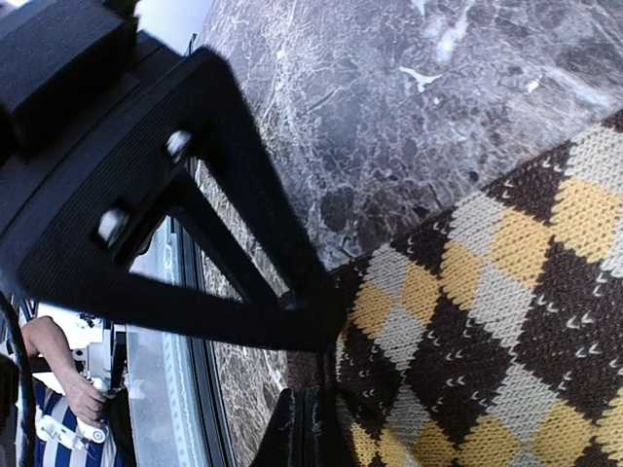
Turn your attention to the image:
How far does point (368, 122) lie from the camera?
104 millimetres

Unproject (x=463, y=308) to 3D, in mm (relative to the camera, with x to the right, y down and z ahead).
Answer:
(34, 16, 64)

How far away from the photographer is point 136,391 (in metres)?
0.45

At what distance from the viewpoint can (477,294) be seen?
0.201 ft

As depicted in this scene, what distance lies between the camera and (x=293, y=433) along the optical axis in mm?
66

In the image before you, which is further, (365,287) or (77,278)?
(365,287)

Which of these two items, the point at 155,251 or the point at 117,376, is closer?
the point at 155,251

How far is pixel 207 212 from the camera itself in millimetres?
111

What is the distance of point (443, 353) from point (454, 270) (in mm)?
18

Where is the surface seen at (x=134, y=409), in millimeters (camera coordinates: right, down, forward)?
(-285, 298, 465)

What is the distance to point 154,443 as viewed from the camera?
12.69 inches

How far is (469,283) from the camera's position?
0.06 metres

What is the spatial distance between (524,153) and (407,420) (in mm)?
67

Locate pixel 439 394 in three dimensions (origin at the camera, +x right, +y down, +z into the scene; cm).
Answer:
(3.0, 3.5, 6.3)

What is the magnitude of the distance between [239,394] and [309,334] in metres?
0.09

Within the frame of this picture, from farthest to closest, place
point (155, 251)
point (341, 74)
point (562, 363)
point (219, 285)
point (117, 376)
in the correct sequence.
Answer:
point (117, 376) > point (155, 251) > point (219, 285) > point (341, 74) > point (562, 363)

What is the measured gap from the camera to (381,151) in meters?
0.10

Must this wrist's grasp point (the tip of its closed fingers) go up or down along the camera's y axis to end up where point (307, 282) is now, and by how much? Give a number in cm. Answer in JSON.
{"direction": "up", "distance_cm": 3.9}

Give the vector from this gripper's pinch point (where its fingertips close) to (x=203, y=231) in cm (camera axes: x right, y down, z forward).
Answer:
(-3.3, -5.3, 1.5)

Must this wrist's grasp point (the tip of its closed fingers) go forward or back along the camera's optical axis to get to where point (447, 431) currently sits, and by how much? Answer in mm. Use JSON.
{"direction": "back", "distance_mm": 34}

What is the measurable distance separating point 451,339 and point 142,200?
0.07 metres

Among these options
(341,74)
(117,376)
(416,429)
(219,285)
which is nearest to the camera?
(416,429)

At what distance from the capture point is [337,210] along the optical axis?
0.368 ft

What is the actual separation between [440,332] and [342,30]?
12.2 cm

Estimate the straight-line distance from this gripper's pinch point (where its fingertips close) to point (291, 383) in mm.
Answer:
26

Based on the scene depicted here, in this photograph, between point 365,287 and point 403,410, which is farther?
point 365,287

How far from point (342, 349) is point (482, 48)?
0.09m
